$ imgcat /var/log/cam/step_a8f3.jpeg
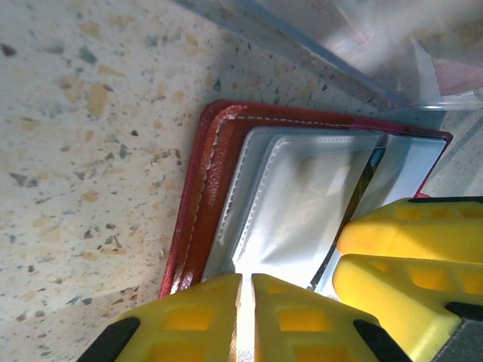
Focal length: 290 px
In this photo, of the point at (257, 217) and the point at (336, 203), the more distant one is the point at (336, 203).
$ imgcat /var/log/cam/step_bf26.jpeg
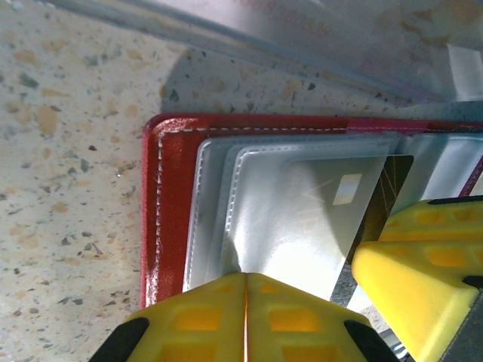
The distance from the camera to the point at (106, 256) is 76mm.
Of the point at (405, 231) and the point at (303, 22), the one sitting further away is the point at (405, 231).
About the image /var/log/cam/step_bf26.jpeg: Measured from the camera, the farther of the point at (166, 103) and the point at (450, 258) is the point at (450, 258).
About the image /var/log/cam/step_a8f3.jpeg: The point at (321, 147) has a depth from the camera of 82mm.
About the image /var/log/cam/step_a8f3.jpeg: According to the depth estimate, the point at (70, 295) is 69mm from the camera.
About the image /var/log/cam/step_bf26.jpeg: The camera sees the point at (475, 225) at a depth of 104mm.
